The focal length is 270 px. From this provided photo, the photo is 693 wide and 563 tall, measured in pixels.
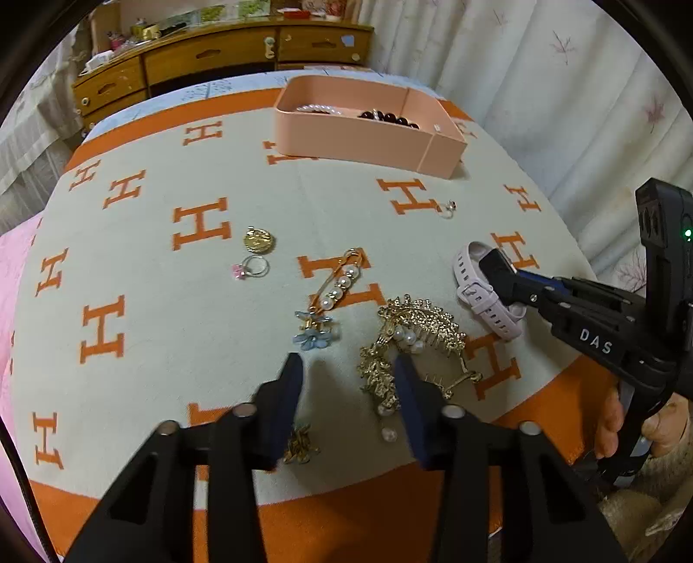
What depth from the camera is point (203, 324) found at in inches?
5.58

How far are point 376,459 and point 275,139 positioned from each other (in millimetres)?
281

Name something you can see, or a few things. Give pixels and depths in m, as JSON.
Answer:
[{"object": "ornate gold pearl hair comb", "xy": [418, 329], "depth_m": 0.161}]

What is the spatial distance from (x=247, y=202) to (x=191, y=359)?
0.401 feet

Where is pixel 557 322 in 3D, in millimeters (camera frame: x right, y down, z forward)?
(120, 16, 115)

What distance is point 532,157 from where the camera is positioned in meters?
0.371

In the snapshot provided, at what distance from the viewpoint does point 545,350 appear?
6.75 inches

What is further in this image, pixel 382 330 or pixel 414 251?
pixel 414 251

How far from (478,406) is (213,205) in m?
0.238

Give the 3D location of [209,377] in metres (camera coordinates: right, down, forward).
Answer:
(-0.075, 0.046, 0.129)

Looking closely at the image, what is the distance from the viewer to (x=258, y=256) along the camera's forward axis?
0.546 feet

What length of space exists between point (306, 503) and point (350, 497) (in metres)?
0.024

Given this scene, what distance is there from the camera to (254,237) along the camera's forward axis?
0.169 meters

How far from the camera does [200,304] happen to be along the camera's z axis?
146 millimetres

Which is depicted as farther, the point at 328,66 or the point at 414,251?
the point at 328,66

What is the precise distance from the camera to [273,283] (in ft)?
0.527

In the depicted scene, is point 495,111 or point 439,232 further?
point 495,111

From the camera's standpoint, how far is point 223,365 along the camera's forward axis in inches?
5.27
